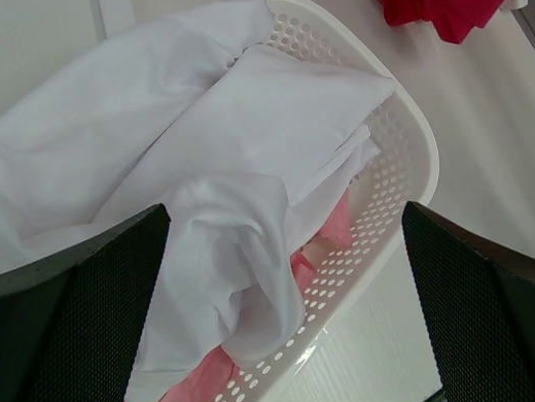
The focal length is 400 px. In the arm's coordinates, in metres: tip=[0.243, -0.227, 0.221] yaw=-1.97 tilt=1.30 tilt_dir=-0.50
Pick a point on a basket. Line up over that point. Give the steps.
Basket: at (402, 175)
Spot straight below the gripper: (233, 255)
Error right in the picture ≈ 0.165 m
Error up in the picture ≈ 0.091 m
Picture right, in the arm's axes = (cos(yaw), sin(yaw)) = (cos(-1.97), sin(-1.97)) = (-0.389, -0.921)
Picture up, in the arm's axes = (-sin(yaw), cos(yaw)) = (0.921, -0.389)
Move = error right × picture right + error up × picture up = 0.165 × (-0.389, -0.921) + 0.091 × (0.921, -0.389) = (0.020, -0.187) m
Target = tip + move = (0.243, -0.227) + (0.020, -0.187) = (0.263, -0.414) m
Distance to move = √(0.020² + (-0.187)²) = 0.188 m
Already lined up (within 0.02 m)? 0.188 ≥ 0.02, so no
